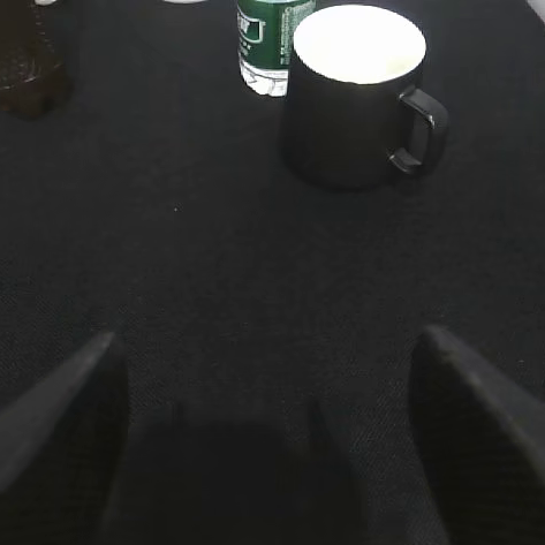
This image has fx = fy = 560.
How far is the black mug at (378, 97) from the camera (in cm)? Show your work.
True size ≈ 8.4 cm
Edges: (286, 97), (431, 97)
Size in pixels = 431 - 286 = 145 px
Distance = focal length × true size / size in pixels = 560 × 8.4 / 145 = 32.4 cm
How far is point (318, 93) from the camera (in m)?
0.31
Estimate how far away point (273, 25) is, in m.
0.37
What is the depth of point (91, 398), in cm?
9.3
